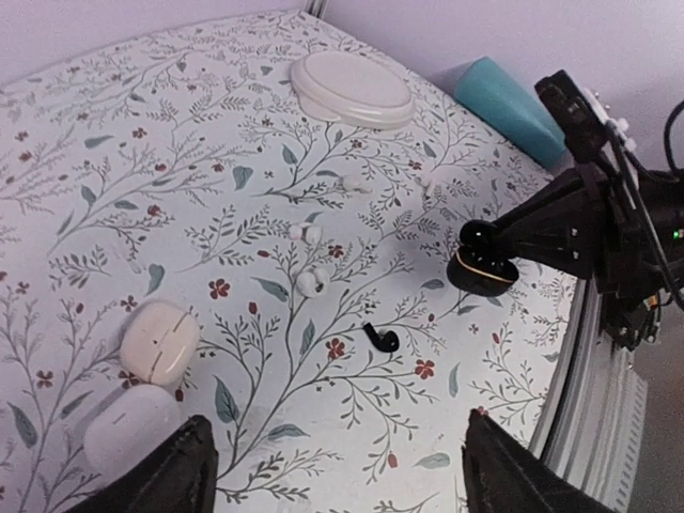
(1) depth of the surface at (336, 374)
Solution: around 0.248 m
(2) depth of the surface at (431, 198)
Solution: around 0.396 m
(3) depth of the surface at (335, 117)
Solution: around 0.424 m
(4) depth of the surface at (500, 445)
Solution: around 0.071 m
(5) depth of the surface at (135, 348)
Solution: around 0.193 m
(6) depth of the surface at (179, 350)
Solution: around 0.202 m
